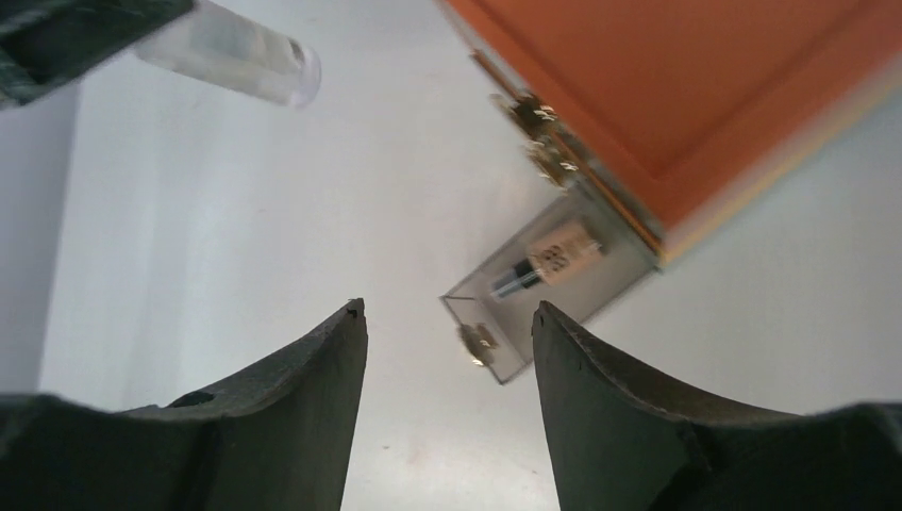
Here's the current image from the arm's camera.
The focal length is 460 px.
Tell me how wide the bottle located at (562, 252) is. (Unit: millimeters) My estimate is 36 mm.
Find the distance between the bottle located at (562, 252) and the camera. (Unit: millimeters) 341 mm.
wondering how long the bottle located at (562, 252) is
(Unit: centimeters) That's around 9.3 cm.
